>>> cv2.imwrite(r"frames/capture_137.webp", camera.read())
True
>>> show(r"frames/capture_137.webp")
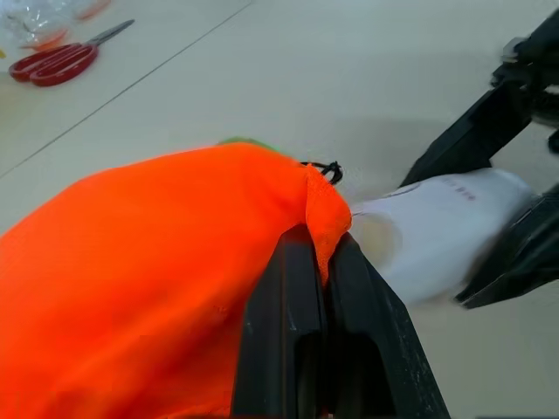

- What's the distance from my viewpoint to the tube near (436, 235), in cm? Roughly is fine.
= 11
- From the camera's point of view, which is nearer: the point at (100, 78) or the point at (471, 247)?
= point at (471, 247)
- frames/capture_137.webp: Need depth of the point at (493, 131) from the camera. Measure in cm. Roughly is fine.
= 14
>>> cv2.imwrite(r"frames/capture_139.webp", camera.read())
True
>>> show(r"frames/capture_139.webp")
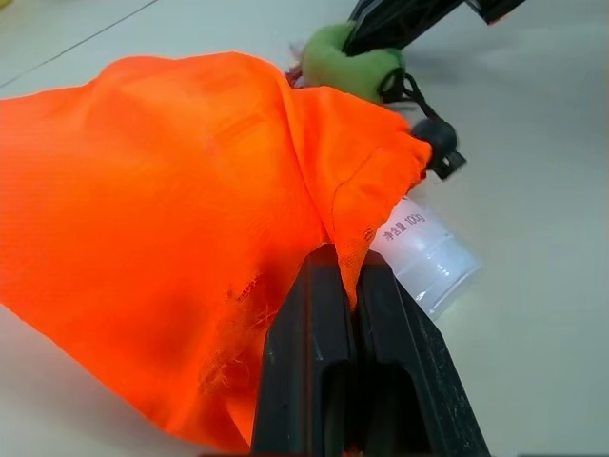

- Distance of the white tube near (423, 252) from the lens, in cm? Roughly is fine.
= 10
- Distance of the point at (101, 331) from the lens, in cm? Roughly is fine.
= 11
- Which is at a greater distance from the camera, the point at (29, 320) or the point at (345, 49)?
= point at (345, 49)
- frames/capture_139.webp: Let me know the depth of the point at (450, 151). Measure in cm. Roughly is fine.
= 12
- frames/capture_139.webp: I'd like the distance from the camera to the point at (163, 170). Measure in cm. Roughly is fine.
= 12
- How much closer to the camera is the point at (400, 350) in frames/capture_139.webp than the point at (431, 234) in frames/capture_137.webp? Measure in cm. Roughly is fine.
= 5
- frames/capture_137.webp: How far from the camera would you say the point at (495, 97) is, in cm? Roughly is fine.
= 14
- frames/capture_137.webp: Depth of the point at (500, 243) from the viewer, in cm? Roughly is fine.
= 11
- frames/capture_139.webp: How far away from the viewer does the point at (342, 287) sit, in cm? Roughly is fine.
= 7
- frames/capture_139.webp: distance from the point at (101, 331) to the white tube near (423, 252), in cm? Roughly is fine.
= 10
